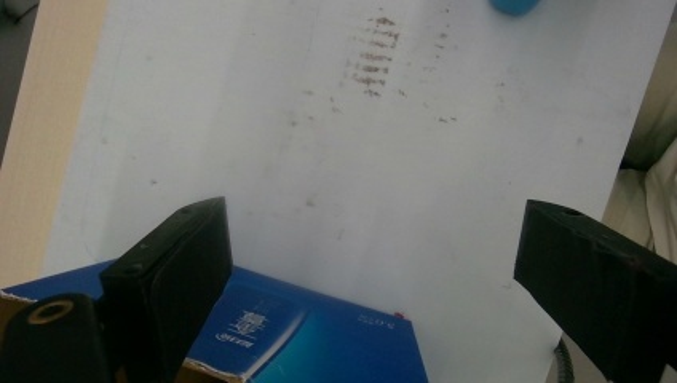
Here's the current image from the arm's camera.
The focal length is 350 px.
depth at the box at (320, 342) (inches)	9.3
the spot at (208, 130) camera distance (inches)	13.3
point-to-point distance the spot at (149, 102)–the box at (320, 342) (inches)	11.0
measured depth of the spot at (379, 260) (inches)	13.0
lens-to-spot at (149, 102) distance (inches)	13.4
